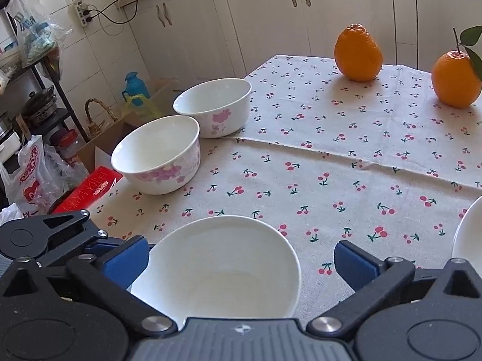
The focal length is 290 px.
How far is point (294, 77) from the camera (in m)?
0.491
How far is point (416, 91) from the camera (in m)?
0.377
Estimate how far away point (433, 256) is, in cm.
19.2
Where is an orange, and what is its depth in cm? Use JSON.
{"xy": [358, 56], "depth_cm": 39.6}
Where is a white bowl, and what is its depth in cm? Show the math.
Pixel: (223, 118)
Edges: (183, 115), (249, 102)
Apparent size = √((249 - 183)² + (115 - 102)²) = 67 px
Real size ≈ 8.4 cm
Depth = focal length × real size / apparent size = 290 × 8.4 / 67 = 36.4 cm
